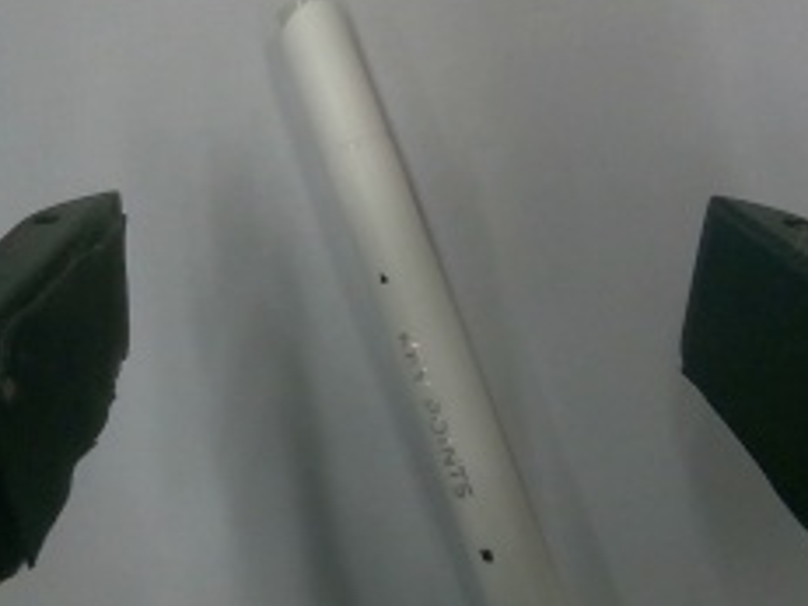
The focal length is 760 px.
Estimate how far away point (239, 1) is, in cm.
14.7
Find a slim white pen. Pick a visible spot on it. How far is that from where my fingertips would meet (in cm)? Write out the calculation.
Where the fingertips would meet: at (391, 243), depth ≈ 11.2 cm
Slim white pen: at (484, 492), depth ≈ 12.5 cm
Ahead = object depth - fingertip depth = 12.5 - 11.2 = 1.3 cm
Right of the fingertips ≈ 1.7 cm
Down from the fingertips ≈ 4.2 cm
Straight-line distance = √(ahead² + right² + down²) = √(1.3² + 1.7² + 4.2²) = 4.7 cm
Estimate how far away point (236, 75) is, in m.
0.145
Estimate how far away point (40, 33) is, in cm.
14.4
